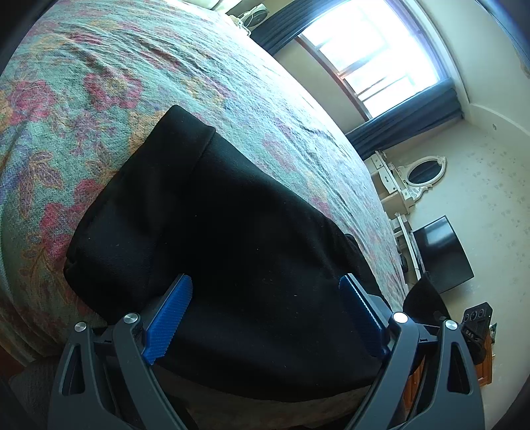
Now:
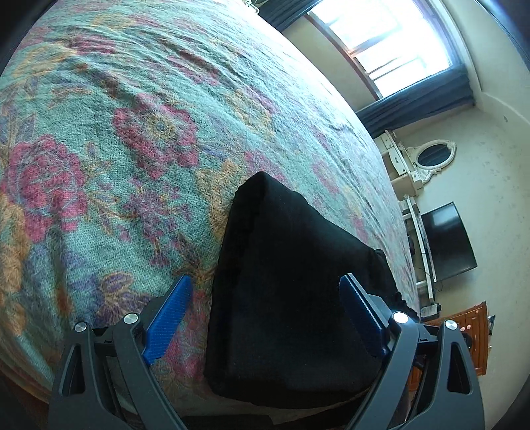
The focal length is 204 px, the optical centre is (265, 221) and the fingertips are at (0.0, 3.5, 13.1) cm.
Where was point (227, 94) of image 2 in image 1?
[183, 78]
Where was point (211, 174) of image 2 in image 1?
[143, 115]
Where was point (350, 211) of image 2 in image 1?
[310, 190]
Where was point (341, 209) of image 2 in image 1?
[295, 183]
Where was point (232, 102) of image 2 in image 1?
[186, 83]
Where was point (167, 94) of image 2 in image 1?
[129, 70]
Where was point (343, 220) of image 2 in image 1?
[295, 192]
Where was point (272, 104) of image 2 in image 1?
[229, 92]
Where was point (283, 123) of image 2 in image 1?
[237, 106]
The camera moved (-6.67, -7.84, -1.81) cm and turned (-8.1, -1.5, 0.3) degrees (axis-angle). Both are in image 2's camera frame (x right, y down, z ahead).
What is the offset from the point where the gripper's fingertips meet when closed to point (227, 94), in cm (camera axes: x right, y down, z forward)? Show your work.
Same point in image 1: (183, 78)
Lens distortion: too large to triangulate
Estimated depth ≈ 20.8 cm
Right of the camera ≈ -4.6 cm
Down from the camera ≈ -15.3 cm
Offset = (right, down, depth) - fingertips = (-4.6, -15.3, 20.8) - (0.0, 3.5, 13.1) = (-4.6, -18.8, 7.7) cm
Would the fingertips close on that exact spot? no
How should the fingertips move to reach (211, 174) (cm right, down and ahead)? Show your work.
Same point in image 1: (143, 115)
Lens distortion: too large to triangulate
Estimated depth ≈ 14.7 cm
Right of the camera ≈ -4.1 cm
Down from the camera ≈ -3.6 cm
Offset = (right, down, depth) - fingertips = (-4.1, -3.6, 14.7) - (0.0, 3.5, 13.1) = (-4.1, -7.1, 1.6) cm
Would the fingertips close on that exact spot? no
